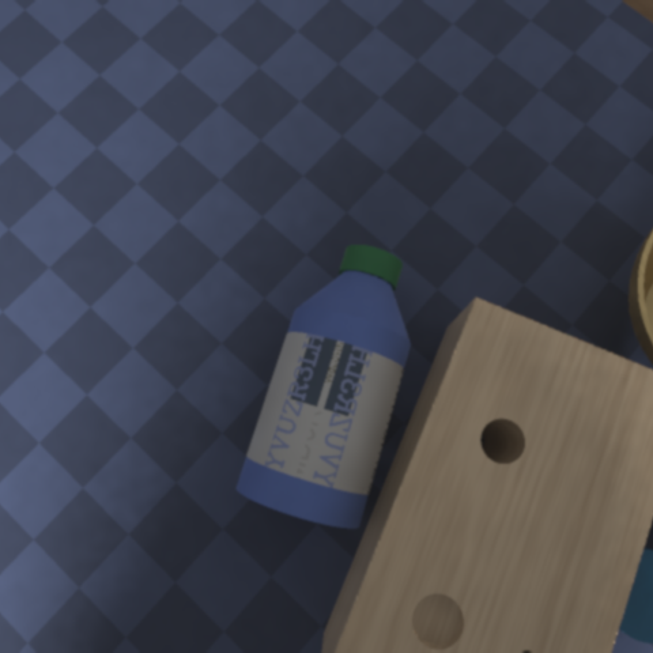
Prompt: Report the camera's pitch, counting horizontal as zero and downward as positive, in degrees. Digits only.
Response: 79

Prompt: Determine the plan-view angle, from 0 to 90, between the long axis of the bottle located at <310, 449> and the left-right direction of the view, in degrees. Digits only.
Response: 73

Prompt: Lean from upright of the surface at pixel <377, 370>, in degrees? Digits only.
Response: 54

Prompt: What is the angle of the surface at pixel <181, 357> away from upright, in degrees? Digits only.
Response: 90

